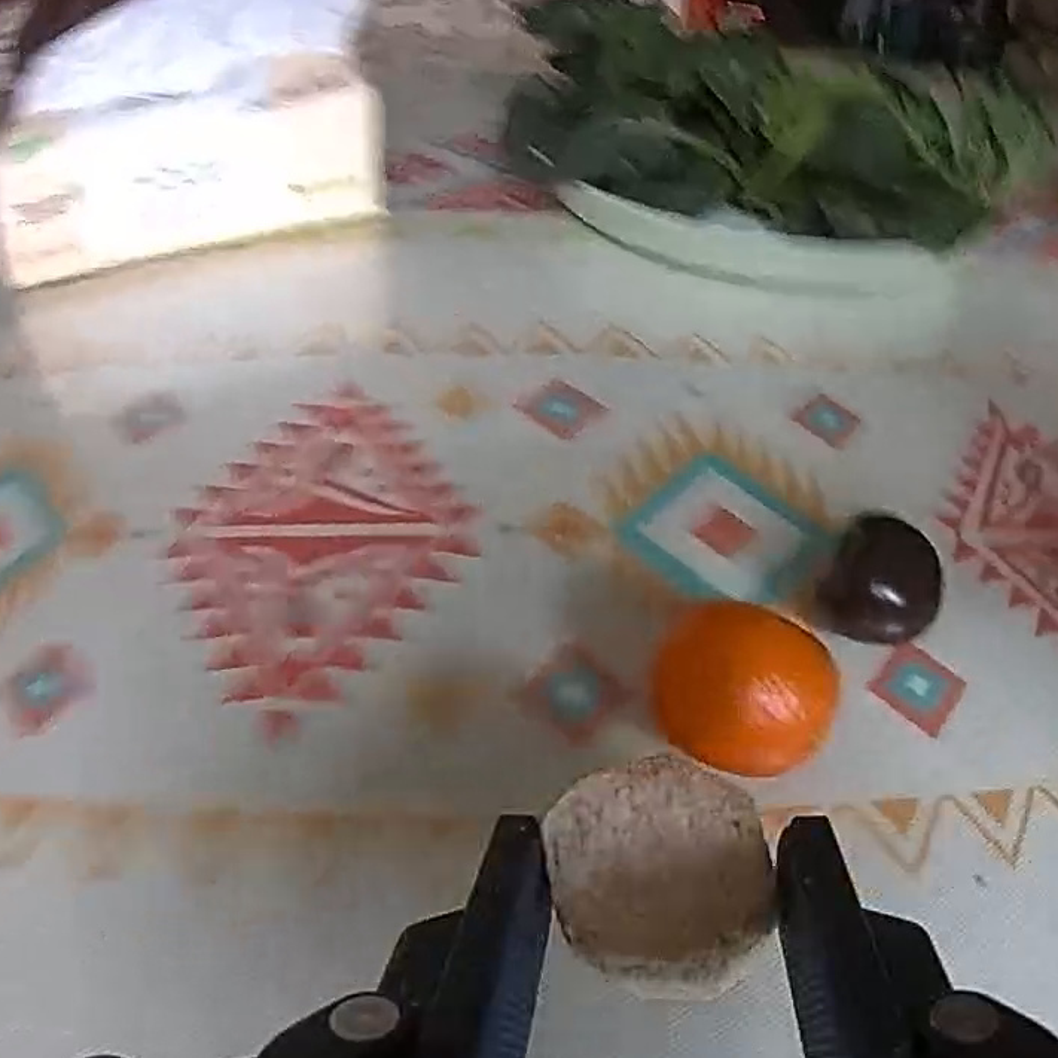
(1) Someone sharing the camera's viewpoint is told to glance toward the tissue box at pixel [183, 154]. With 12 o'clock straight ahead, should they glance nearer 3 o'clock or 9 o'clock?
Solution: 9 o'clock
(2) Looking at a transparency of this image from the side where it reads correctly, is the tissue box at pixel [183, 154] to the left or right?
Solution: left
